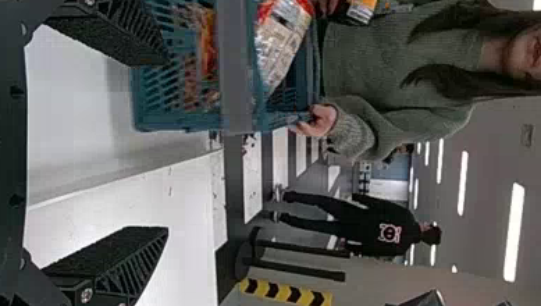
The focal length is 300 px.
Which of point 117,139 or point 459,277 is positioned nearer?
point 117,139

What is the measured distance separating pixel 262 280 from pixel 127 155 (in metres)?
2.41

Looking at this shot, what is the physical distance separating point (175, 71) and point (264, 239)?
2.89 metres

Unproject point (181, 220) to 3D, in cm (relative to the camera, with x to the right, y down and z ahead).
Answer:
(-17.4, 13.2, 60.0)

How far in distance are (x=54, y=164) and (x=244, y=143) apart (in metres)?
2.22

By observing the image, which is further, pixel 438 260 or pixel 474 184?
pixel 438 260

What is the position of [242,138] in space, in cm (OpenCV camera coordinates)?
(-23.3, -12.5, 256.4)

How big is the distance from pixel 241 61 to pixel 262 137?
8.242 feet

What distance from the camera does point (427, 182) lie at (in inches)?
362.55

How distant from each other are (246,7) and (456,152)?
7019mm

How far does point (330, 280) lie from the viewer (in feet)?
8.43

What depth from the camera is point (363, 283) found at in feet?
8.39

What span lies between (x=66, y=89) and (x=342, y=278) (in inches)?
91.32

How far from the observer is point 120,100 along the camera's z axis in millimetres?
457

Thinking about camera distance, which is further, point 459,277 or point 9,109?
point 459,277

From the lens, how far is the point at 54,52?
14.43 inches

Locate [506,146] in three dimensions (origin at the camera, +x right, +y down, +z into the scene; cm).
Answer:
(308.9, -8.1, 380.9)

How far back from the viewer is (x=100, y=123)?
1.406ft

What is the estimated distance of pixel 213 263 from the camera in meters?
0.72

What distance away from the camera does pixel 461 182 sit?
18.839ft

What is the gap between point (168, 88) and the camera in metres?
0.47

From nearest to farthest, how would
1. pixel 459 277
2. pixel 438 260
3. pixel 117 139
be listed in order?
pixel 117 139 → pixel 459 277 → pixel 438 260

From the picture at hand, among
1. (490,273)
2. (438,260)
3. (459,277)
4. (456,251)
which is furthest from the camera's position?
(438,260)
